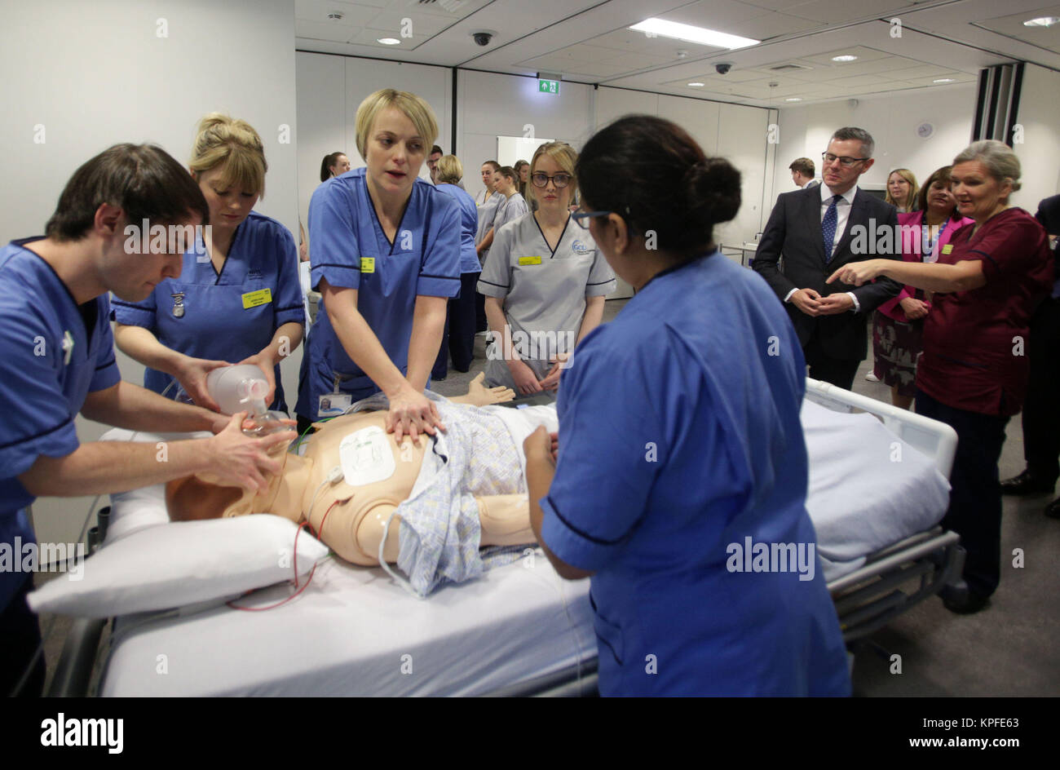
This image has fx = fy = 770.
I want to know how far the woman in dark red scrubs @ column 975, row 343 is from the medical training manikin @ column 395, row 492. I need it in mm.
Straight line: 1904 millimeters.
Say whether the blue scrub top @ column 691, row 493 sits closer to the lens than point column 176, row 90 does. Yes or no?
Yes.
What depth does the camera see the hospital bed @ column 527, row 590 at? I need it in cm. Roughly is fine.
164 centimeters.
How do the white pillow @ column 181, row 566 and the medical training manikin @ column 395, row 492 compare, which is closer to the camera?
The white pillow sits closer.
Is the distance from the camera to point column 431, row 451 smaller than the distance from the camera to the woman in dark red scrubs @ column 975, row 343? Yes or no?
Yes.
